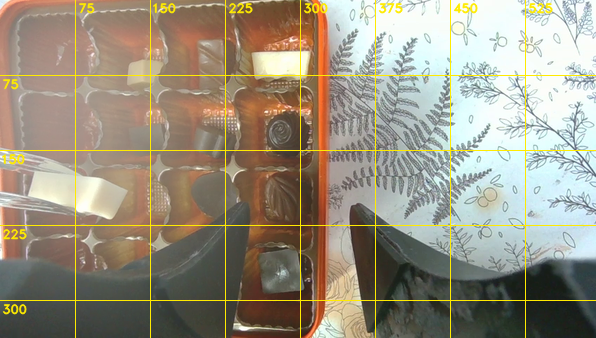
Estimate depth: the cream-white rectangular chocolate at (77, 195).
15.7 cm
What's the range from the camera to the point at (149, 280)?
5.5 cm
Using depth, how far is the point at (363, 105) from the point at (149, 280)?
17.3 cm
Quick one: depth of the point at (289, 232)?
19.4 cm
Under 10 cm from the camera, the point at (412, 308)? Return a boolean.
true
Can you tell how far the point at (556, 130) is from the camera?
18.6 cm
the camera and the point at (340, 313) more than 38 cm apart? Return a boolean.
false
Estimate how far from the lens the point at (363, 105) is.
20.0 cm
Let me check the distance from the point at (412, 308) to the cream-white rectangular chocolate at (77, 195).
16.8 cm
